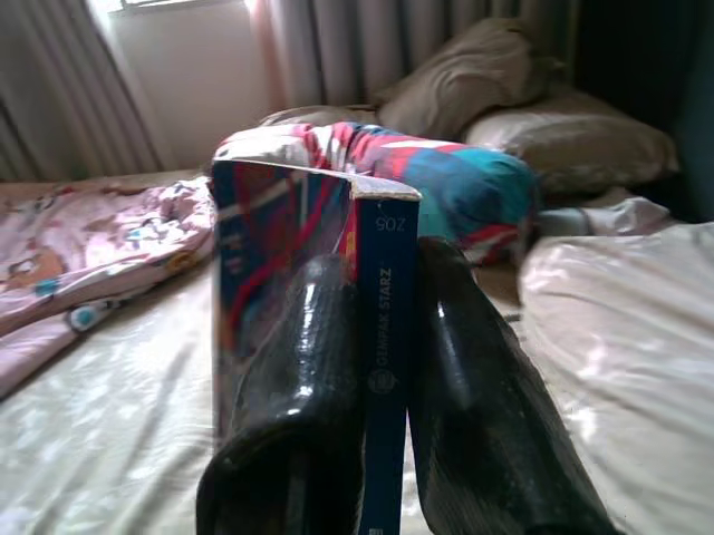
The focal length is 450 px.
What's the depth to the spot at column 690, row 348? Answer in a sentence.
Answer: It's 18.4 in away.
How far does the spot at column 70, row 69 lie from the point of view of this shot? Tell me briefly.
Answer: 55.3 in.
Estimate depth: the spot at column 595, row 380. Tell me briefly.
Answer: Roughly 19.0 in.
Is it the spot at column 447, row 56 or the spot at column 99, row 39 that's farther from the camera? Answer in a sentence.
Answer: The spot at column 99, row 39 is more distant.
How far back from the lens is the spot at column 463, row 75? Tell me briefly.
Answer: Estimated at 41.1 in.
I want to know how far the spot at column 183, row 415 is from the camera. Tell me briefly.
Answer: Approximately 24.4 in.
Straight-line distance, the spot at column 595, row 380 to the spot at column 183, row 415? Answer in a sentence.
Answer: They're about 20.8 in apart.
